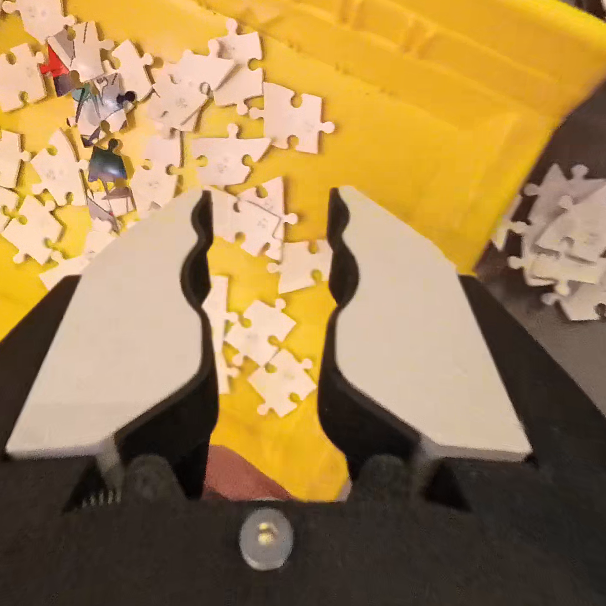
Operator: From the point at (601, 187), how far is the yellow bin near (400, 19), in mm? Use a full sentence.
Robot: In the real scene, the point at (601, 187) and the yellow bin near (400, 19) are separated by 130 mm, point to point.
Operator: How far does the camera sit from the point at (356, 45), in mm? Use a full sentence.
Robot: Along the camera's viewing axis, the point at (356, 45) is 153 mm out.
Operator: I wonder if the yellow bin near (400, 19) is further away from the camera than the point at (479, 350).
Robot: yep
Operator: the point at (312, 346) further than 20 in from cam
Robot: nope
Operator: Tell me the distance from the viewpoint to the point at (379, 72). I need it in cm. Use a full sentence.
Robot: The camera is separated from the point at (379, 72) by 17.0 cm.
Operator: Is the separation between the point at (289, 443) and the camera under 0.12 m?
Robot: nope
